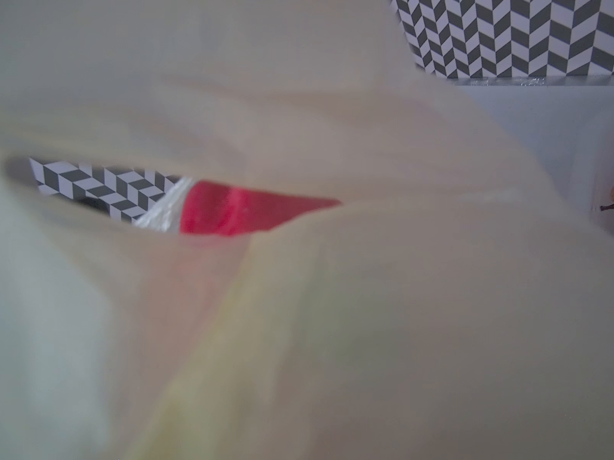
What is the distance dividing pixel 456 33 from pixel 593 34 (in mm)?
177

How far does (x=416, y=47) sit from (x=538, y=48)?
206mm

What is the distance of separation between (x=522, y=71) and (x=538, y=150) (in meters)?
0.170

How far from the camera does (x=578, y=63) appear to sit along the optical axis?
1.160 ft

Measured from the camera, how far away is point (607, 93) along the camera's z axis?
0.314 m

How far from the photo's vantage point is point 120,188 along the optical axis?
0.516 metres

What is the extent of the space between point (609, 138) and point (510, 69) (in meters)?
0.200

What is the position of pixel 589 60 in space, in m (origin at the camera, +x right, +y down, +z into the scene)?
(0.369, -0.210, 0.345)

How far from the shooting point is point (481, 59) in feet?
1.457

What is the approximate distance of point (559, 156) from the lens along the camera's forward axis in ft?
1.012

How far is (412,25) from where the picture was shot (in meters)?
0.495

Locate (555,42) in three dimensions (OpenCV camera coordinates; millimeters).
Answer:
(340, -242, 362)

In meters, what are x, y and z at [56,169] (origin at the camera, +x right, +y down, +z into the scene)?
(-0.448, -0.101, 0.458)

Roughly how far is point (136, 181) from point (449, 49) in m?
0.644

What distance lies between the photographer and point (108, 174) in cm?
49.7

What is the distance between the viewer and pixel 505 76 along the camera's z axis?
0.433m

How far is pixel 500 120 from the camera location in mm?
378
